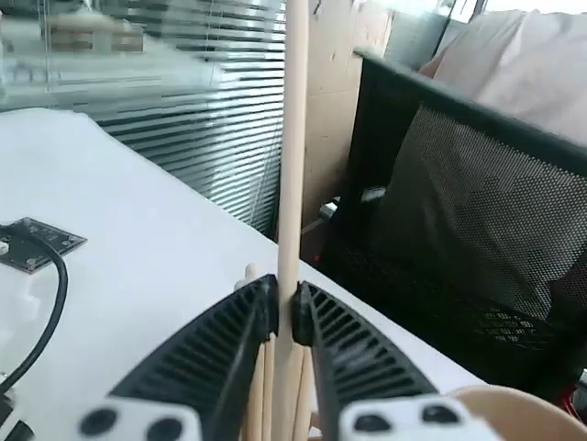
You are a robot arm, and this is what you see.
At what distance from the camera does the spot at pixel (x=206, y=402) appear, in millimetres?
82mm
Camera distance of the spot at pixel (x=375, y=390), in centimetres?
8.4cm
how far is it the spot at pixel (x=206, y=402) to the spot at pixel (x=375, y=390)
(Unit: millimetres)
33mm
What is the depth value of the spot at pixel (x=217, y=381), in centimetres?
8.7cm
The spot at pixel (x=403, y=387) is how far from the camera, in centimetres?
8.4cm
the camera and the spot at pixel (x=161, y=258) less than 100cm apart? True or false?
true
